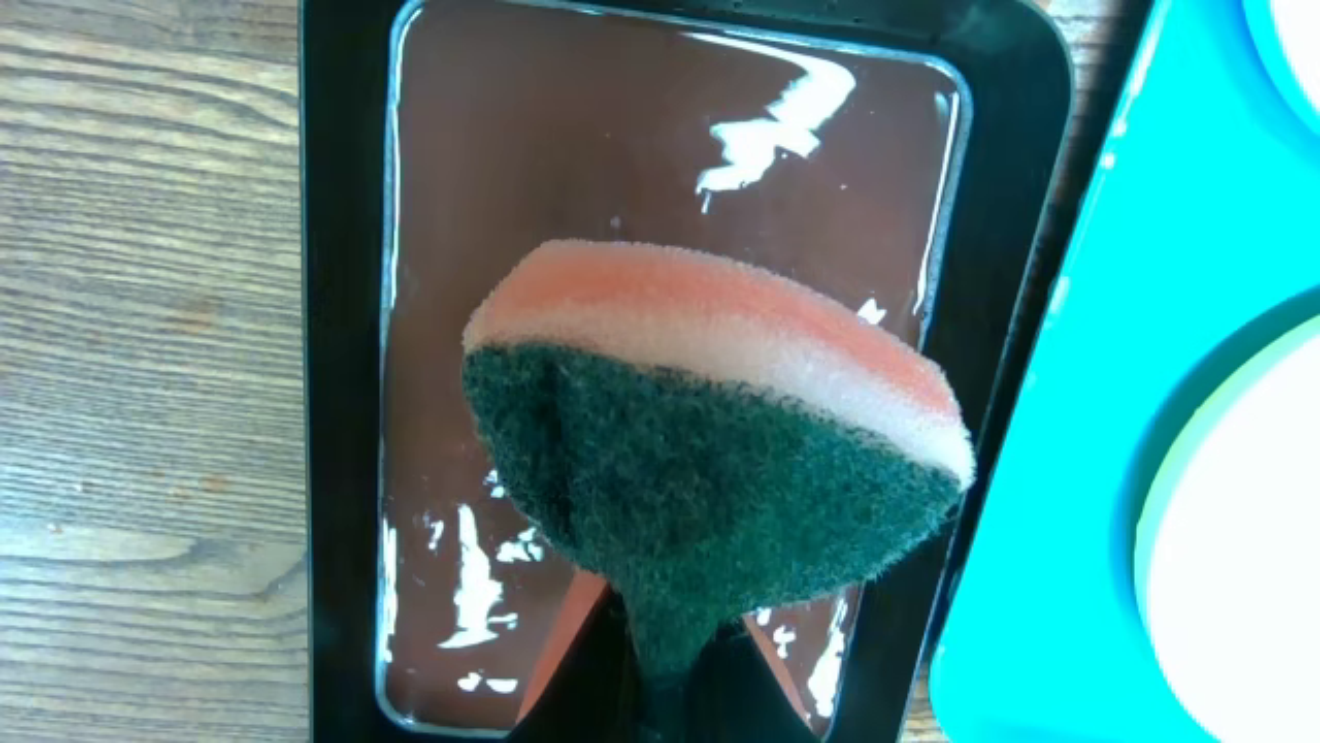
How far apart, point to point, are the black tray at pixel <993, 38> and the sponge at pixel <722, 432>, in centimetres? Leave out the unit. 17.1
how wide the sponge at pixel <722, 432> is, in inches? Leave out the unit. 1.6
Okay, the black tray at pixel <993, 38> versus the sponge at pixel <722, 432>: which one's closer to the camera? sponge
